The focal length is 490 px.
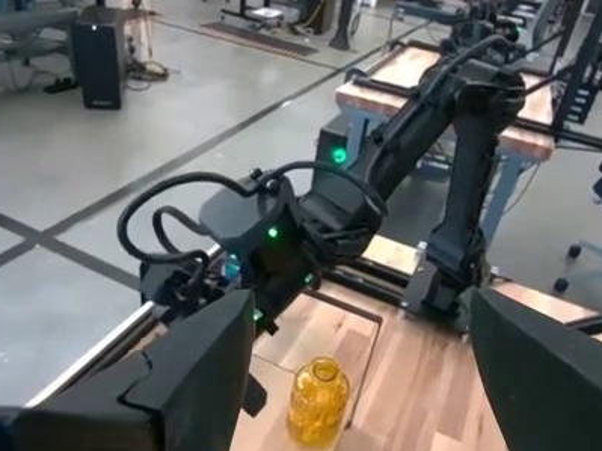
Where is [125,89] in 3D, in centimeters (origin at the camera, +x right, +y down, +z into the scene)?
(-137.5, -106.9, 390.6)

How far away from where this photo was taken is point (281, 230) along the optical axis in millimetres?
416

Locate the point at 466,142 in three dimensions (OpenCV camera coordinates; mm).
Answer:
(202, -101, 586)

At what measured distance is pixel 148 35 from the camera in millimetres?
5131

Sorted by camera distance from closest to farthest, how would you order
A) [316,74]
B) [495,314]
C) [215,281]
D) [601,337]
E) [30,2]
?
[495,314]
[215,281]
[601,337]
[30,2]
[316,74]

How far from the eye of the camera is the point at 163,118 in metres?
3.56

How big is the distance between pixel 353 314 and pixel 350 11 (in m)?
5.51

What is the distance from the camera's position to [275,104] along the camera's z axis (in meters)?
4.05

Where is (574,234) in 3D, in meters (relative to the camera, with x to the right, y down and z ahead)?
(1.553, 0.052, 2.695)

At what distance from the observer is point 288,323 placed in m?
0.75

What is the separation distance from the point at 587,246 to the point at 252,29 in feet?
15.75

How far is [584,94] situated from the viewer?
1.84 m

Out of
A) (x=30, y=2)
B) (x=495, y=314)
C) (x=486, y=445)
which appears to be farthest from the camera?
(x=30, y=2)

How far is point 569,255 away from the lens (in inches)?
98.59

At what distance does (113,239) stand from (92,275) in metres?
0.28

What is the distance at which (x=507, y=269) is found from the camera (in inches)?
92.23

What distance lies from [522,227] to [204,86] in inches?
111.09

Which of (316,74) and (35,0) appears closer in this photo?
(35,0)

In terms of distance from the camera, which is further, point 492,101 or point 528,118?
point 528,118

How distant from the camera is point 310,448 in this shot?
1.739ft

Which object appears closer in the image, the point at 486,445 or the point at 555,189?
the point at 486,445

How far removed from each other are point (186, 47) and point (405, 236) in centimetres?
370.8

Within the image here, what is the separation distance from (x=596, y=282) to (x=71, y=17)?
144.53 inches
